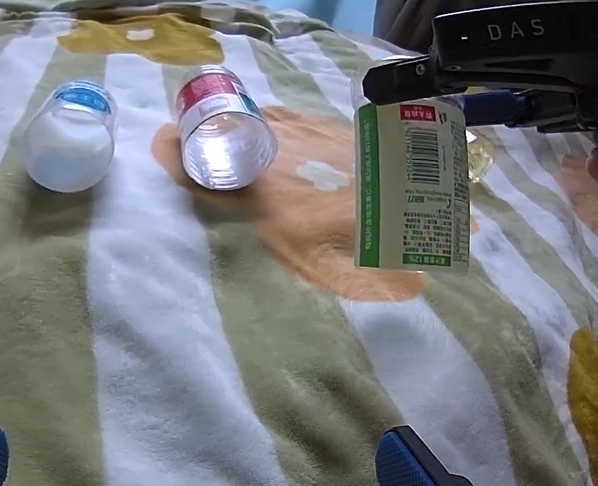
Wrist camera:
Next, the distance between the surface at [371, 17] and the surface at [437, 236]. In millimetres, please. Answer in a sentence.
As the crow flies, the surface at [371, 17] to the surface at [437, 236] is 1286 millimetres.
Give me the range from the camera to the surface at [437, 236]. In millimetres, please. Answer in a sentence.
The estimated depth of the surface at [437, 236] from the camera is 206 millimetres.
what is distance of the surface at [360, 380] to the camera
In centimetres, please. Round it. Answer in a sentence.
In camera coordinates, the surface at [360, 380] has a depth of 20 centimetres.
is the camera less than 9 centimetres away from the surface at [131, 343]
No
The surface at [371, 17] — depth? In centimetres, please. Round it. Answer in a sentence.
The estimated depth of the surface at [371, 17] from the camera is 126 centimetres.
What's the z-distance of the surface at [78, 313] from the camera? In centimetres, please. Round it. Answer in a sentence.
The estimated depth of the surface at [78, 313] from the camera is 17 centimetres.
